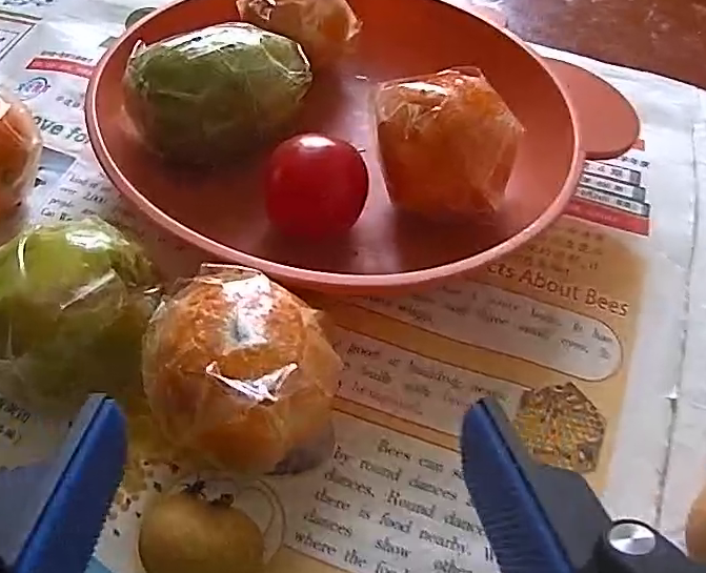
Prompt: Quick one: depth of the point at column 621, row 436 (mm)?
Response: Estimated at 146 millimeters.

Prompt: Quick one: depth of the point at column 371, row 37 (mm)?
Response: Estimated at 227 millimeters.

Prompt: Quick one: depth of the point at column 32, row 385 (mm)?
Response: Estimated at 128 millimeters.

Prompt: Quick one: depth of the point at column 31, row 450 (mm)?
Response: Estimated at 141 millimeters.

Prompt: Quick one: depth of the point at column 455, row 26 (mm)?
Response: Estimated at 214 millimeters.

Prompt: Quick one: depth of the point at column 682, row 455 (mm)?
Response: Estimated at 142 millimeters.

